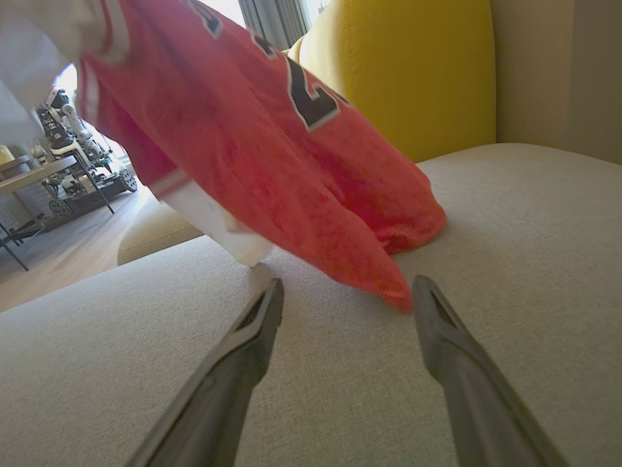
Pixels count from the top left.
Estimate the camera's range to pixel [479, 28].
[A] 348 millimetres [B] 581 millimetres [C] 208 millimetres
B
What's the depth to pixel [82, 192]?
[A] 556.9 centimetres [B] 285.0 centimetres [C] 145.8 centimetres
B
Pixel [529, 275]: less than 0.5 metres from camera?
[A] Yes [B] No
A
